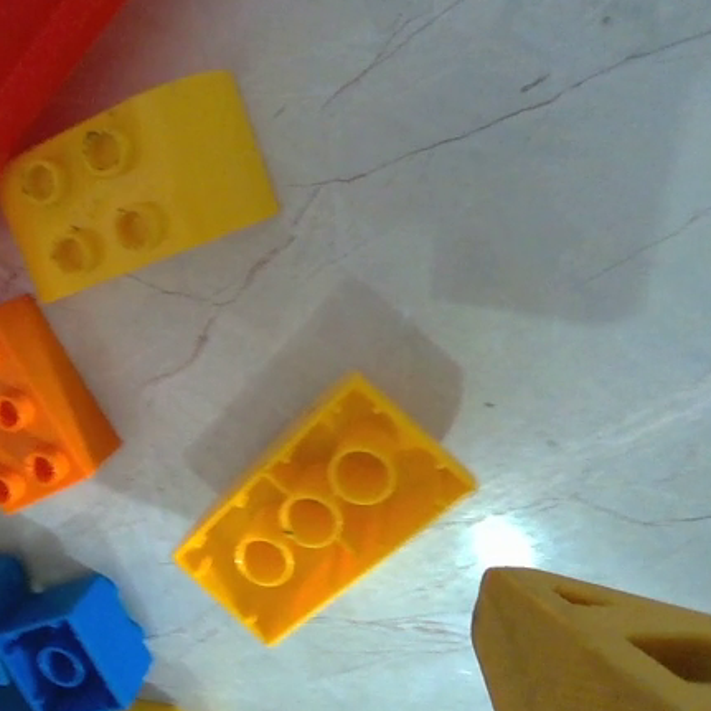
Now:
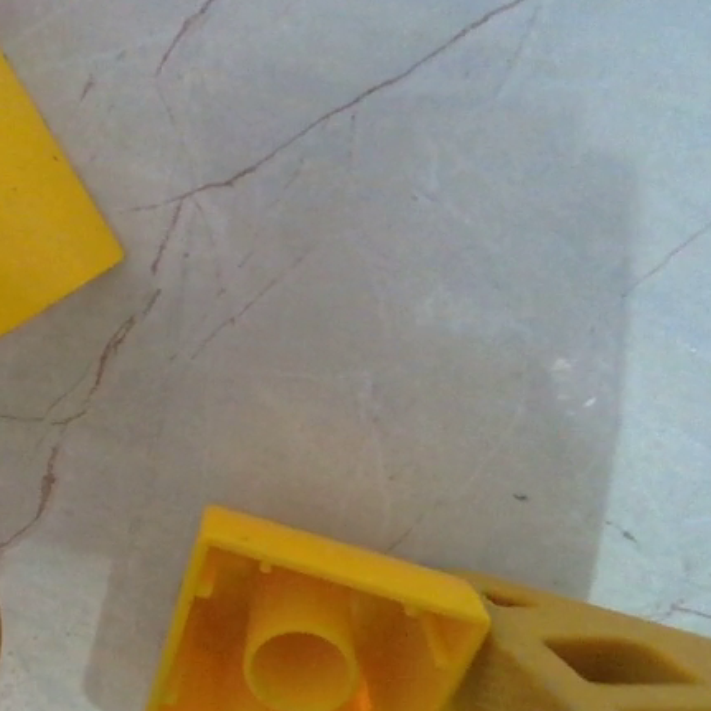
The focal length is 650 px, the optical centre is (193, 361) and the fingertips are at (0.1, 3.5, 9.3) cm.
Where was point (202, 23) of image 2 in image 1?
[353, 87]
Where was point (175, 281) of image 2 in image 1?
[306, 232]
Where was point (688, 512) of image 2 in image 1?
[591, 433]
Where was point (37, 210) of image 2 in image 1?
[238, 177]
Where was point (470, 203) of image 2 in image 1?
[490, 217]
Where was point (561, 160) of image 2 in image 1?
[549, 203]
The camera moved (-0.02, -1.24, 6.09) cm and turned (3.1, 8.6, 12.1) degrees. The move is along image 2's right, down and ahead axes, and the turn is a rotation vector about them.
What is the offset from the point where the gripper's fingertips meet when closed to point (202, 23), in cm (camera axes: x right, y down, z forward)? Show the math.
Same point in image 1: (353, 87)
Lens distortion: small
With the camera's turn undone = (353, 87) rotated by (-3.1, -8.6, -12.1) degrees = (196, 116)
Shift in y = 116 - 23 = 93 px
Pixels from centre = 116 - 361 = -245 px
Depth = (focal length * move down - pixels from centre * move ahead) / shift = (650 * (-1.24) - (-245) * 6.09) / 93 = (-806 - (-1492.05)) / 93 = 686.05 / 93 = 7.4 cm
Right of the camera = (x - centre x) * depth / focal length = (202 - 193) * 7.4 / 650 = 0.1 cm
Down from the camera = (y - centre y) * depth / focal length = (23 - 361) * 7.4 / 650 = -3.8 cm
Offset = (right, down, depth) - fingertips = (0.1, -3.8, 7.4) - (0.1, 3.5, 9.3) = (0.0, -7.3, -1.9) cm
Would the fingertips close on that exact spot? no
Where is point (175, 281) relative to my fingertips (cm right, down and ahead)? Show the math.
Same point in image 1: (306, 232)
Lens distortion: small
With the camera's turn undone = (306, 232) rotated by (-3.1, -8.6, -12.1) degrees = (182, 259)
Shift in y = 259 - 281 = -22 px
Pixels from centre = 259 - 361 = -102 px
Depth = (focal length * move down - pixels from centre * move ahead) / shift = (650 * (-1.24) - (-102) * 6.09) / (-22) = (-806 - (-621.18)) / (-22) = -184.82 / (-22) = 8.4 cm
Right of the camera = (x - centre x) * depth / focal length = (175 - 193) * 8.4 / 650 = -0.2 cm
Down from the camera = (y - centre y) * depth / focal length = (281 - 361) * 8.4 / 650 = -1.0 cm
Offset = (right, down, depth) - fingertips = (-0.2, -1.0, 8.4) - (0.1, 3.5, 9.3) = (-0.3, -4.5, -0.9) cm
Would the fingertips close on that exact spot? no
